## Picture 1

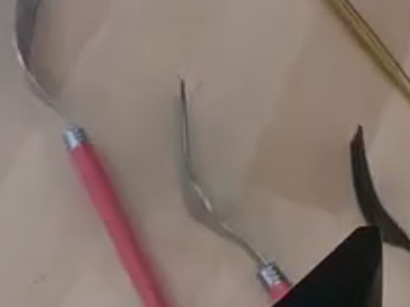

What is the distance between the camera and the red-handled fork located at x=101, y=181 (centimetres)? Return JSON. {"estimate_cm": 28.1}
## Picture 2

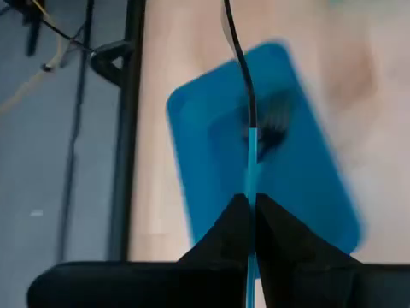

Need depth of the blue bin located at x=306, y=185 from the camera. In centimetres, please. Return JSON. {"estimate_cm": 25.7}
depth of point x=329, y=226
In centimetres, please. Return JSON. {"estimate_cm": 23.8}
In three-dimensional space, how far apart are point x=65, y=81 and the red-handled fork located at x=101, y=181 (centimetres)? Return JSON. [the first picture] {"estimate_cm": 6.0}
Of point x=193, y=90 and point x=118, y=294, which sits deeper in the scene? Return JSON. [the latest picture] {"estimate": "point x=193, y=90"}
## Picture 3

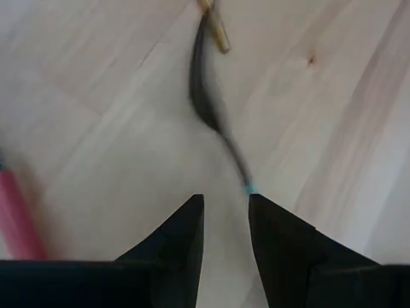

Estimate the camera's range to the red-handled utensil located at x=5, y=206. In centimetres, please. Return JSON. {"estimate_cm": 8.5}
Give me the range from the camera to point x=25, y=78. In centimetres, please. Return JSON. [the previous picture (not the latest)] {"estimate_cm": 237.0}
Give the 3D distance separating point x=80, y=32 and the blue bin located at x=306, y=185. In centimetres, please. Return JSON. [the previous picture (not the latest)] {"estimate_cm": 238.3}
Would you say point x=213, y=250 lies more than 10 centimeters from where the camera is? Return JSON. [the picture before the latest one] {"estimate": false}
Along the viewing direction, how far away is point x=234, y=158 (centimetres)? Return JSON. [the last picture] {"estimate_cm": 12.4}
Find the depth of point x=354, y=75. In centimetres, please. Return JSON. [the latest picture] {"estimate_cm": 15.0}
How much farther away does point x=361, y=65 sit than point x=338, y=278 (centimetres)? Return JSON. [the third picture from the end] {"estimate_cm": 21.7}
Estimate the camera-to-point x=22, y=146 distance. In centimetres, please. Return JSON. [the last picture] {"estimate_cm": 10.1}
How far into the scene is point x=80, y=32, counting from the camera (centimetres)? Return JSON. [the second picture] {"estimate_cm": 217.6}
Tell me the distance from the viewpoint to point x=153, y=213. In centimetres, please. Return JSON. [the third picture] {"estimate_cm": 11.2}
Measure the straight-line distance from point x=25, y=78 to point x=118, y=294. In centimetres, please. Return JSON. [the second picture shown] {"estimate_cm": 282.6}
